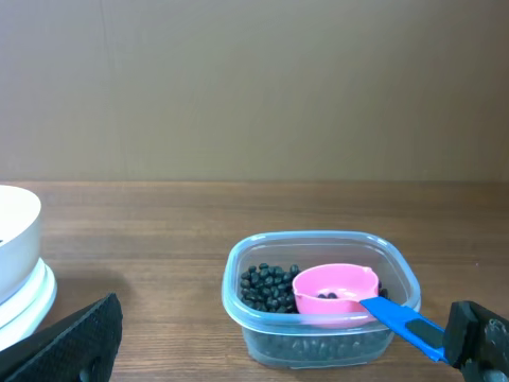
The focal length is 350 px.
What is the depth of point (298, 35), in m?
0.537
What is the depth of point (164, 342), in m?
0.308
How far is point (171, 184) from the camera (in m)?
0.610
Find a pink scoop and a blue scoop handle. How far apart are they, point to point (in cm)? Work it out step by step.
Pink scoop: at (348, 280), depth ≈ 32.5 cm
Blue scoop handle: at (421, 332), depth ≈ 21.2 cm
Gap in the image plane ≈ 2.6 cm
Depth gap = 32.5 − 21.2 = 11.3 cm
Straight-line distance = √(gap in the image plane² + depth gap²) = √(2.6² + 11.3²) = 11.6 cm
